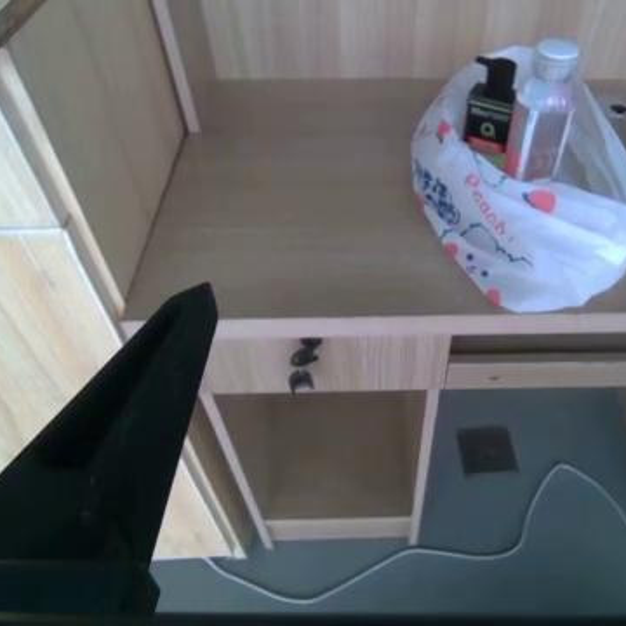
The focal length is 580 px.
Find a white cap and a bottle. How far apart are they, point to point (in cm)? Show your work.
White cap: at (559, 51), depth ≈ 47.3 cm
Bottle: at (543, 103), depth ≈ 49.2 cm
Offset across the image ≈ 3.7 cm
Depth offset = 49.2 − 47.3 = 1.9 cm
Distance = √(offset across the image² + depth offset²) = √(3.7² + 1.9²) = 4.2 cm
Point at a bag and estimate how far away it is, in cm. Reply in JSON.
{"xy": [543, 240], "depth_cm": 48.9}
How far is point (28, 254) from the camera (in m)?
0.447
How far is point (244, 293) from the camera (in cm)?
53.3
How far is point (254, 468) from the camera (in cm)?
86.1
